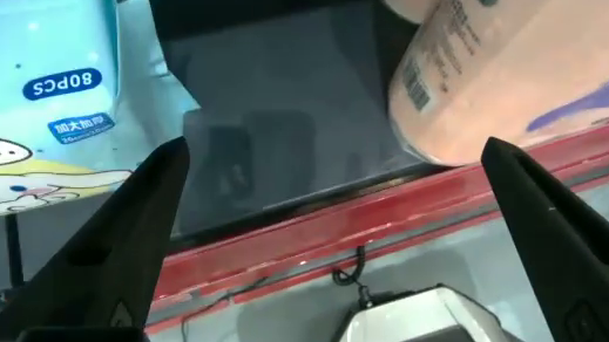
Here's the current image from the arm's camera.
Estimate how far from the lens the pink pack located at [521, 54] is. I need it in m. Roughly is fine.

0.15 meters from the camera.

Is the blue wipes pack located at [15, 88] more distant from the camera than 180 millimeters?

no

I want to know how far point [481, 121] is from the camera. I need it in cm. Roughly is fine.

It's about 19 centimeters away.

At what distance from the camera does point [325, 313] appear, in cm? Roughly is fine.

I'd estimate 111 centimeters.

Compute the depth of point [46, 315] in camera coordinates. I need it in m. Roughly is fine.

0.07 meters.

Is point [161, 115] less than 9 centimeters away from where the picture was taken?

no

